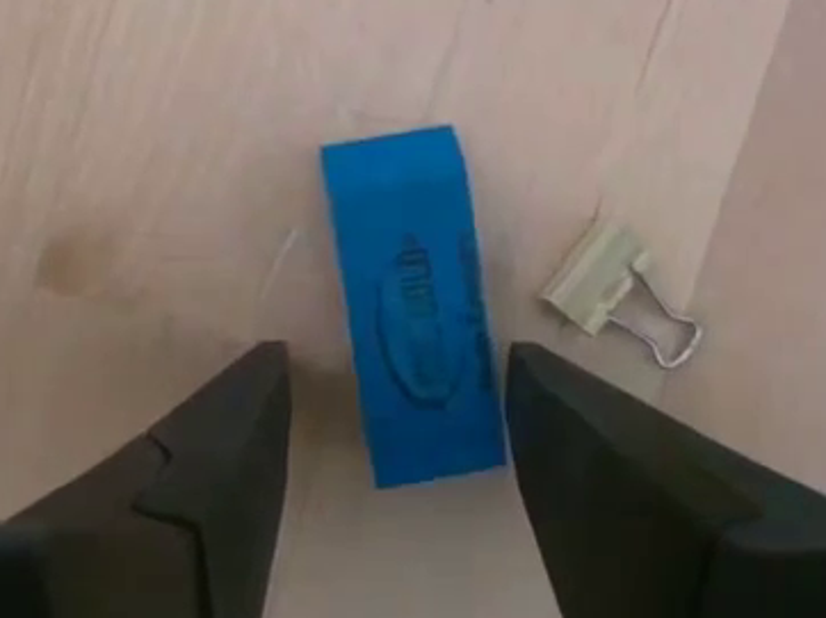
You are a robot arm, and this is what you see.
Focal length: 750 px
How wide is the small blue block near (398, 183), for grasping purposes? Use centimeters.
1.8 cm
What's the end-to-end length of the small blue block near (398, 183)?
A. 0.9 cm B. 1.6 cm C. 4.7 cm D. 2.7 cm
C
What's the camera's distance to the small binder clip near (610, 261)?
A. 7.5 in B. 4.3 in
B
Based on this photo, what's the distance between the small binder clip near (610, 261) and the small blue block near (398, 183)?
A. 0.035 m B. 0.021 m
A
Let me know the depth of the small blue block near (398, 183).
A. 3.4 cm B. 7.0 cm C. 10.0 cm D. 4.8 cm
C
